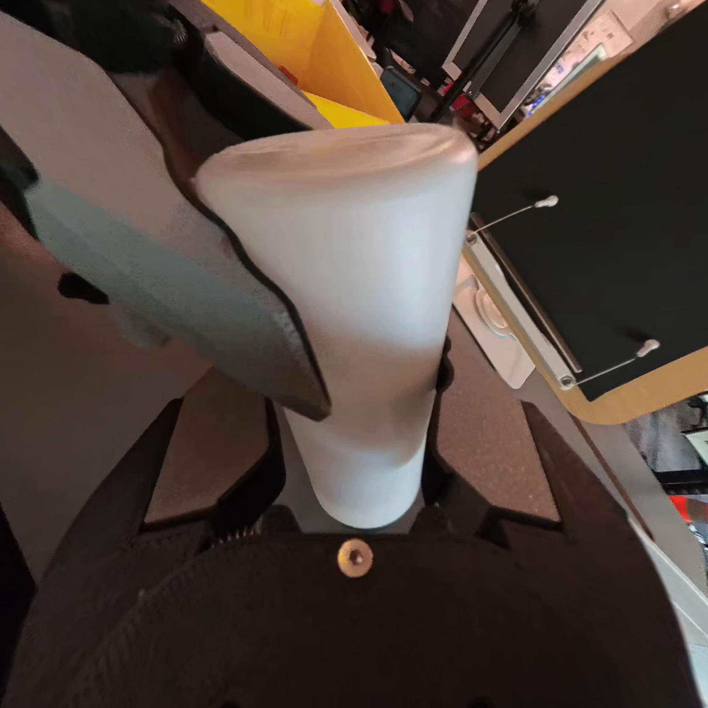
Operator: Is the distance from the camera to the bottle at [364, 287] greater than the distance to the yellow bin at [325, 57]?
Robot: No
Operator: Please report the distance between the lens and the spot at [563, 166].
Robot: 31.6 centimeters
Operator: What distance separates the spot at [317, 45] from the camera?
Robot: 39.2 centimeters
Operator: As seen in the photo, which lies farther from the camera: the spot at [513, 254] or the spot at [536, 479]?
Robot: The spot at [513, 254]
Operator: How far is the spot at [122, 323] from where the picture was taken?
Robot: 9.0 centimeters
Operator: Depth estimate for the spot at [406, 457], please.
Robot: 12.1 centimeters
